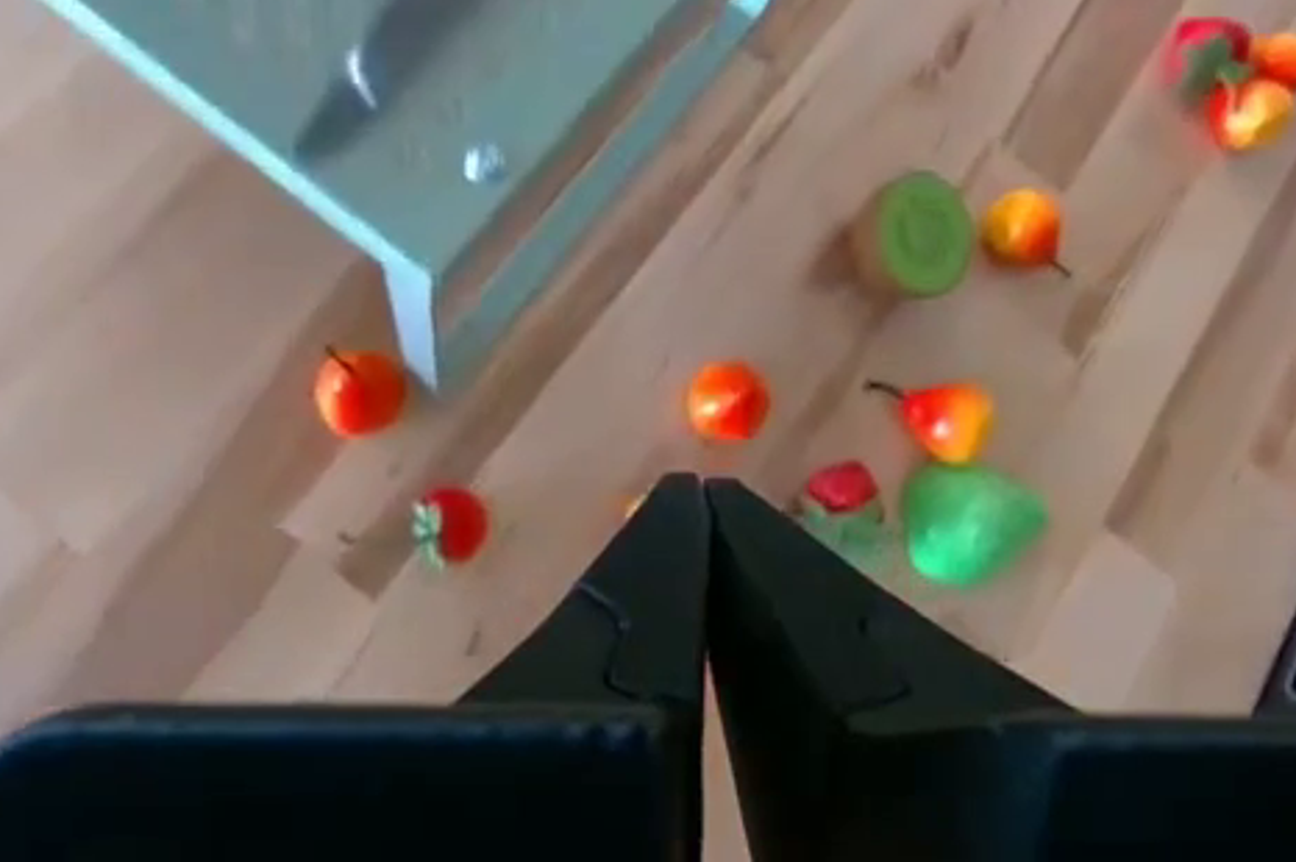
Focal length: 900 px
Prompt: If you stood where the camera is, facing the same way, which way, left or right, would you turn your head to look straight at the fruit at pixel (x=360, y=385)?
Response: left

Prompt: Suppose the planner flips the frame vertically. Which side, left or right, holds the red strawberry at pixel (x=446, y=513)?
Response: left

